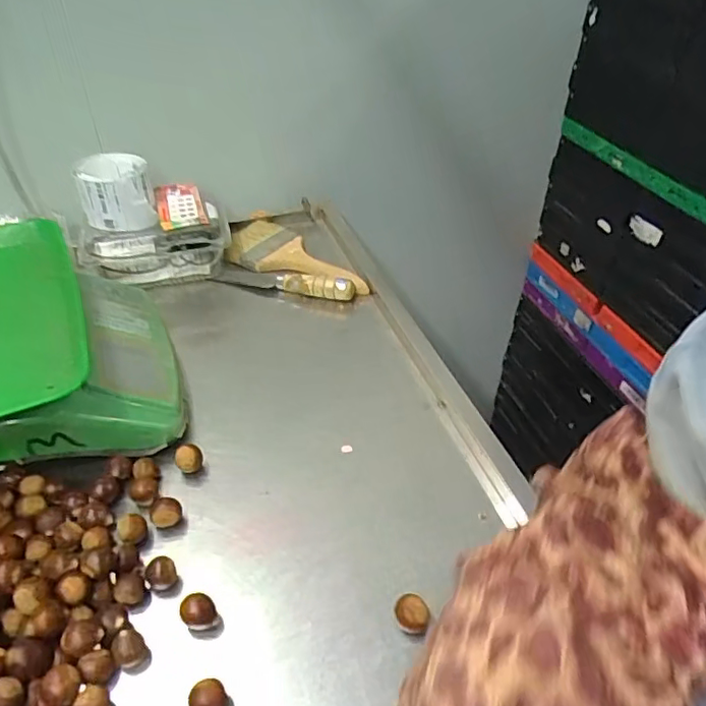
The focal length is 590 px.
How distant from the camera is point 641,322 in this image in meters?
0.94

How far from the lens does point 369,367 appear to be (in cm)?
62.8

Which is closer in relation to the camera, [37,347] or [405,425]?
[37,347]

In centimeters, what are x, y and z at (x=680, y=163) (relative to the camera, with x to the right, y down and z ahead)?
(42.3, -24.5, 76.5)

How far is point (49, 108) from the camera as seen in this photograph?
717 mm

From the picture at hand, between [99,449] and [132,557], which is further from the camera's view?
[99,449]

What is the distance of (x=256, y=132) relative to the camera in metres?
0.83

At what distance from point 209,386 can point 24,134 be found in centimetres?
44.2

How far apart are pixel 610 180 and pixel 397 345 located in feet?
1.57

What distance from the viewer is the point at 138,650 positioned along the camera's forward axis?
390mm

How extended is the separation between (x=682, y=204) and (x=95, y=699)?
822mm

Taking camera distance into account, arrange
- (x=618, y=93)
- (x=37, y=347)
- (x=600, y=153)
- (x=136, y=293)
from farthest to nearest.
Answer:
1. (x=600, y=153)
2. (x=618, y=93)
3. (x=136, y=293)
4. (x=37, y=347)

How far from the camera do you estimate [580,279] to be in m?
0.99

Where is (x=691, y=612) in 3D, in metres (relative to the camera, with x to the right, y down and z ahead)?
(0.156, 0.120, 0.273)

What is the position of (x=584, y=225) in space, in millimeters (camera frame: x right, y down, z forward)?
(364, -201, 930)

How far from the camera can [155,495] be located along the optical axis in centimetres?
48.6

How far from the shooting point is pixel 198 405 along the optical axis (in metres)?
0.56

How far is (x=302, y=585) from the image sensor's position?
0.44m

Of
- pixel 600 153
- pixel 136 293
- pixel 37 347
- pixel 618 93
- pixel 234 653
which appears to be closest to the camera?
pixel 234 653

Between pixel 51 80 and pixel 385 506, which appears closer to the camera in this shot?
pixel 385 506

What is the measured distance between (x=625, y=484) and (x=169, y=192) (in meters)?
0.60

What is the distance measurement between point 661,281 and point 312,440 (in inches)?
23.90

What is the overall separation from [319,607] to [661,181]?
2.255ft
